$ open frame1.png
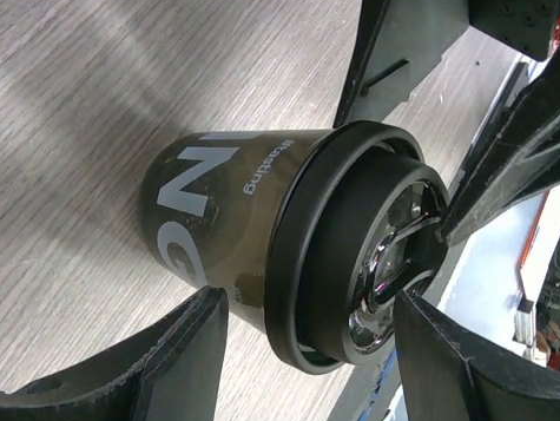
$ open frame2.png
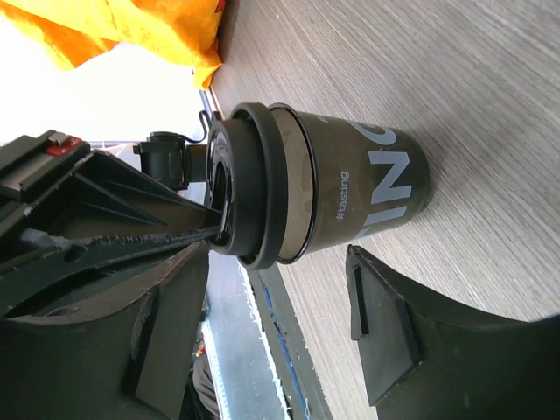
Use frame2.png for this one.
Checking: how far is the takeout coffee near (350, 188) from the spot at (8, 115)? Around 32.3 inches.
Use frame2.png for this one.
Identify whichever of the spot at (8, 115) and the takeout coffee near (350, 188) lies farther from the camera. The spot at (8, 115).
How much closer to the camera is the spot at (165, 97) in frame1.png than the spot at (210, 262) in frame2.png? 21.7 inches.
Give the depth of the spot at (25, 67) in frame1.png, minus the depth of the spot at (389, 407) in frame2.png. 2.9 inches.
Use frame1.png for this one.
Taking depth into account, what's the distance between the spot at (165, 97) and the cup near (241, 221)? Around 3.4 inches.
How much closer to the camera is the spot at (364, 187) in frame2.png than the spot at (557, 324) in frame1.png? 116.4 inches.
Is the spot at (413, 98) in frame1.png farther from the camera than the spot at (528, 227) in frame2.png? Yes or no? Yes.
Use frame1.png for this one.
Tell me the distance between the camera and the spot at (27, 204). Around 6.7 inches.
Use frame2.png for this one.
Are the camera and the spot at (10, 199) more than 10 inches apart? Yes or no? No.
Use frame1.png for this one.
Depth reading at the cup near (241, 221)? Around 5.7 inches.
